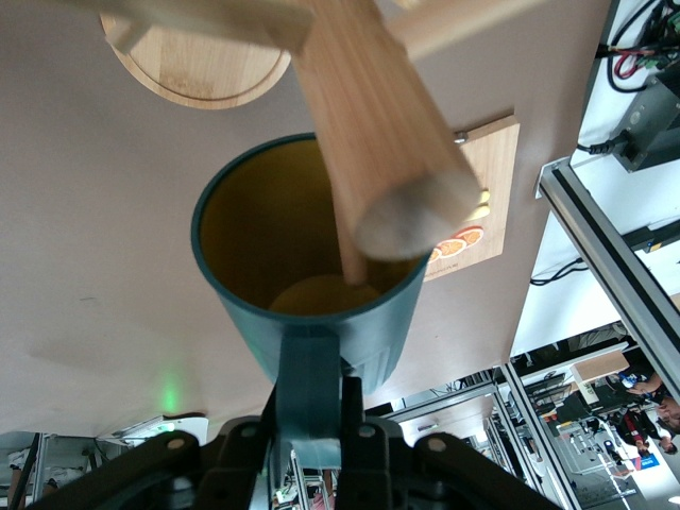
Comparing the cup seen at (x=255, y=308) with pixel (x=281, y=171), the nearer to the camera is the cup seen at (x=255, y=308).
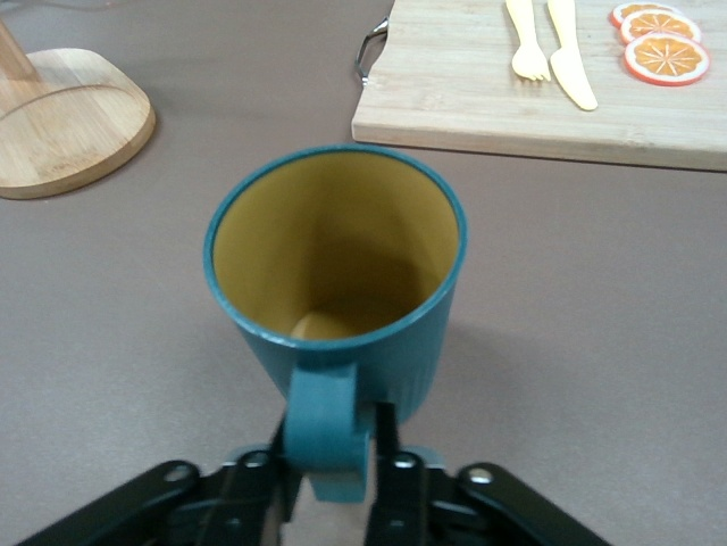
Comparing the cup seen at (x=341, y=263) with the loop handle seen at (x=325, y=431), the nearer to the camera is the loop handle.
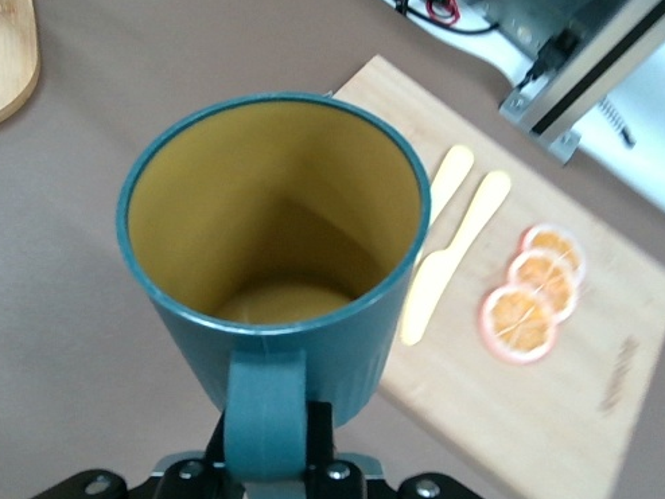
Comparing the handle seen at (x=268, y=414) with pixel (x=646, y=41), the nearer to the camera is the handle seen at (x=268, y=414).
